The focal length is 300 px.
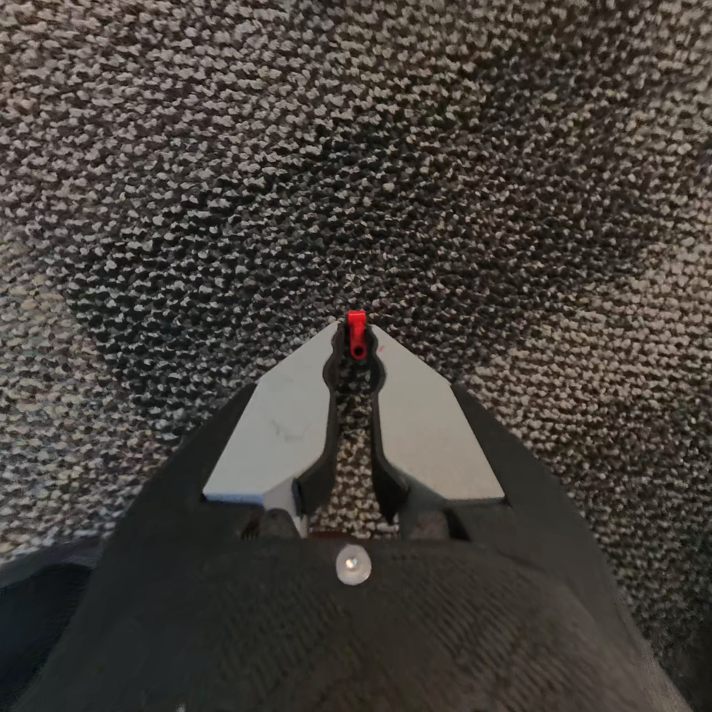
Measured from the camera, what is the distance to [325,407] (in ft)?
0.284

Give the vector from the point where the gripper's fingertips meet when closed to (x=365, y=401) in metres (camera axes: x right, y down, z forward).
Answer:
(0.005, 0.038, 0.003)

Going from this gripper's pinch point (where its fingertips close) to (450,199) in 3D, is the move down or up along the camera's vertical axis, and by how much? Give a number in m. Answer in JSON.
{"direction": "up", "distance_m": 0.063}

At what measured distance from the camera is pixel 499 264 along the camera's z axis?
0.153m

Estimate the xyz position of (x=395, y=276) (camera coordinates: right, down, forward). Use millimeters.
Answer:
(20, -40, 151)

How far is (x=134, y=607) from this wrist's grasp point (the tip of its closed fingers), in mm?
123

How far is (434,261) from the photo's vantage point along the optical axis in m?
0.152

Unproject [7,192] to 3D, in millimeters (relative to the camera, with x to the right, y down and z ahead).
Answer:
(-160, -75, 137)

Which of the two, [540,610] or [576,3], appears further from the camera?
[576,3]

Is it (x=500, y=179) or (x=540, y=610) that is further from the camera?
(x=500, y=179)

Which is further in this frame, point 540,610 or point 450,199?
point 450,199

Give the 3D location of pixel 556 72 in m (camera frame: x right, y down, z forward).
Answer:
(0.098, -0.138, 0.146)

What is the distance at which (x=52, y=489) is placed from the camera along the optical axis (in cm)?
15.0

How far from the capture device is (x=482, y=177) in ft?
0.488

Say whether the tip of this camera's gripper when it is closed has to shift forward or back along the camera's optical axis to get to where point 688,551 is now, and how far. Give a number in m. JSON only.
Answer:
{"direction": "forward", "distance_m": 0.023}

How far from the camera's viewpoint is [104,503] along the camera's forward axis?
0.153 metres

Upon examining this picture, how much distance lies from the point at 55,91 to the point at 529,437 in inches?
11.17

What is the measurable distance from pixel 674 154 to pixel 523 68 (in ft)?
0.293

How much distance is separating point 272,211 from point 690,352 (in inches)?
9.22

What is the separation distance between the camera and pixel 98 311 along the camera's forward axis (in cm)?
14.5

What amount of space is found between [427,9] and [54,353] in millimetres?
242

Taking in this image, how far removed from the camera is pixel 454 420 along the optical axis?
0.271 ft

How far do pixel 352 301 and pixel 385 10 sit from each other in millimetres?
135

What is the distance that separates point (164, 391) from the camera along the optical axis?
0.150 meters

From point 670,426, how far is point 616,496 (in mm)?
49
